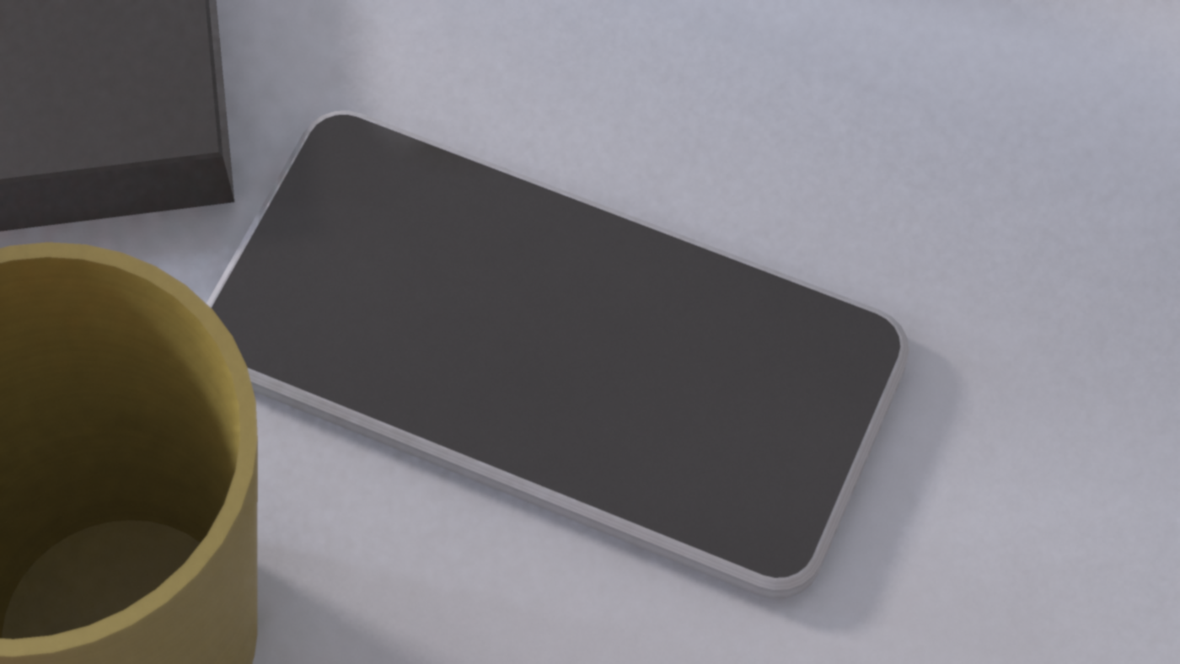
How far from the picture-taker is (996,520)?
545 mm

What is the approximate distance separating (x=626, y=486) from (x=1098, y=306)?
0.11 m

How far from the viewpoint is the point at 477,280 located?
1.843ft

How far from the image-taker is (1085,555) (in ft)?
1.78

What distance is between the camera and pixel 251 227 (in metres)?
0.57

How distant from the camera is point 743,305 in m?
0.56

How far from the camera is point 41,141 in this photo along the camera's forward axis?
1.845ft

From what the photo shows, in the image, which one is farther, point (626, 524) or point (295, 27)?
point (295, 27)

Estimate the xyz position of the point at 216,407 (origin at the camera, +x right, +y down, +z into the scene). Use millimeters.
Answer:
(-69, 14, 477)

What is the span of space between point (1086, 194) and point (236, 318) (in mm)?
190

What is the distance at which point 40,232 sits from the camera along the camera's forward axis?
1.894 feet

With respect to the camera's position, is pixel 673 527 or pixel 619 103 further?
pixel 619 103

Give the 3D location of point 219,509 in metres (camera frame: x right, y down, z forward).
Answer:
(-0.073, 0.035, 0.514)

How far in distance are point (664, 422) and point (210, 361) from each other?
11.8cm

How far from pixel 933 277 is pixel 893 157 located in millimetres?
31

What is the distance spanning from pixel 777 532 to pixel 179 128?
156mm

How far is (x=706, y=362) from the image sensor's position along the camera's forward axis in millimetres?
553

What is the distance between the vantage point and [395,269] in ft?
1.85

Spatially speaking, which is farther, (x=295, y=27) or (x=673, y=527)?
(x=295, y=27)

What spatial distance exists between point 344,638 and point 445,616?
0.83 inches

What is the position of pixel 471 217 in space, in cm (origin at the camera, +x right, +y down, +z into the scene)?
(-2.6, -2.5, 56.9)
